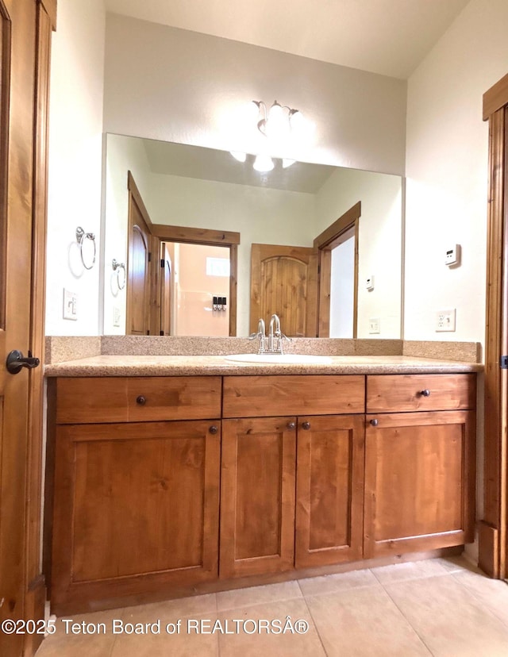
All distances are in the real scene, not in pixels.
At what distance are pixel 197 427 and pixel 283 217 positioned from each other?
125cm

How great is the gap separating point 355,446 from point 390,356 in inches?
29.7

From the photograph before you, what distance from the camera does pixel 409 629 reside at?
3.38ft

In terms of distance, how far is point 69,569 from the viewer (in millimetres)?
995

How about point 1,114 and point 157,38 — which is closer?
point 1,114

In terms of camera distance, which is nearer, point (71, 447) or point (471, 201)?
point (71, 447)

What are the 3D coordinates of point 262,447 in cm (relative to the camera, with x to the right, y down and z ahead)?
(3, 44, 114)

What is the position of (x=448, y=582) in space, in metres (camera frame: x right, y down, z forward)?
(0.80, 1.04, 1.25)

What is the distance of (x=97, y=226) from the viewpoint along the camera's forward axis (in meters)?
1.45

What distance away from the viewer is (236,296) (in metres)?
1.68

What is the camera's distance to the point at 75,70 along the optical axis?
1196 mm

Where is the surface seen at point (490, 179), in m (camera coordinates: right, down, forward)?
(1.03, -0.65, 1.32)

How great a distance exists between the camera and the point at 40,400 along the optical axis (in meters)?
0.96

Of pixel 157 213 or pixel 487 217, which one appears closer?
pixel 487 217

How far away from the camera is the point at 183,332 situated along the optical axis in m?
1.60

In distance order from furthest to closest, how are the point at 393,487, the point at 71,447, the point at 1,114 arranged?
the point at 393,487
the point at 71,447
the point at 1,114

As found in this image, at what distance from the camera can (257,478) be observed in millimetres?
1130

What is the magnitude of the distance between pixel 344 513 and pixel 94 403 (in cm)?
103

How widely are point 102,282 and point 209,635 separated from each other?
145 cm

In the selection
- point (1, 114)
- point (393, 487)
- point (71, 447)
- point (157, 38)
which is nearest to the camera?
point (1, 114)

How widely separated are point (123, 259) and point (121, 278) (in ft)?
0.32

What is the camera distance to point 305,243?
1.76m

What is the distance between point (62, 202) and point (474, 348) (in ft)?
5.93
